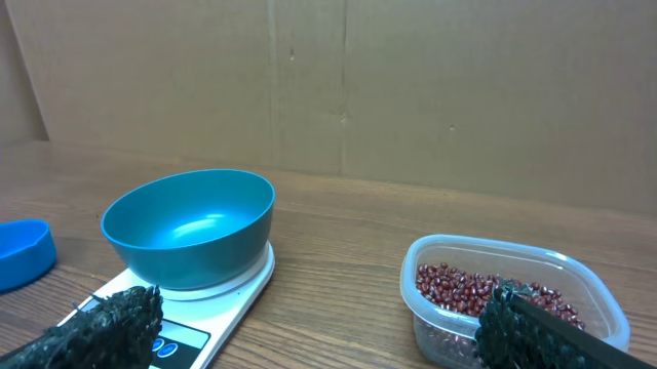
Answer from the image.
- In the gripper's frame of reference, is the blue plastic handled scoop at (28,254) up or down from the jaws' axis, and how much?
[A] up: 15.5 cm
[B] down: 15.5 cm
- [B] down: 15.5 cm
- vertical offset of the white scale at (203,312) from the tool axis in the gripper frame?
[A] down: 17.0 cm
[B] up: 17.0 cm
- [A] down: 17.0 cm
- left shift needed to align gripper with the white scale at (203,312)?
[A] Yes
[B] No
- [A] Yes
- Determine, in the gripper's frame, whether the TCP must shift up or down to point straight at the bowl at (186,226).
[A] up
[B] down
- [B] down
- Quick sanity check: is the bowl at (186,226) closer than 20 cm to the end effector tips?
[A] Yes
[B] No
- [B] No
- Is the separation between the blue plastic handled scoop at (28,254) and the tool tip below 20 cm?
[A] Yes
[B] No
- [B] No
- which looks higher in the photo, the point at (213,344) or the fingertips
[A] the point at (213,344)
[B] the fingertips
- [B] the fingertips
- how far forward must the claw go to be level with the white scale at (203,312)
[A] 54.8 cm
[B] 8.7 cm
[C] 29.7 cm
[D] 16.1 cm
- [D] 16.1 cm
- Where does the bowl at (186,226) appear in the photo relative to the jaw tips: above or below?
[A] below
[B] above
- [B] above
